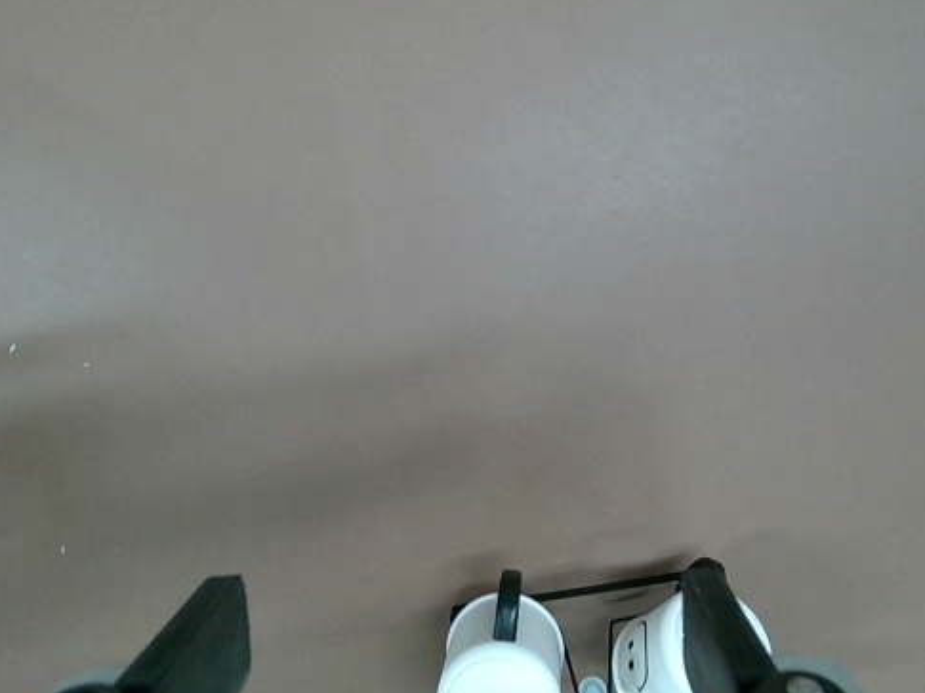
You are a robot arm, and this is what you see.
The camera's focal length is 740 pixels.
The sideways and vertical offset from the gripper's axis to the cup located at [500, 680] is 0.1 inches right and 9.2 inches down.
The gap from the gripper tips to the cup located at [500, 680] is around 15.7 inches.
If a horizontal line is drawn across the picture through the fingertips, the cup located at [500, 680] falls below it.
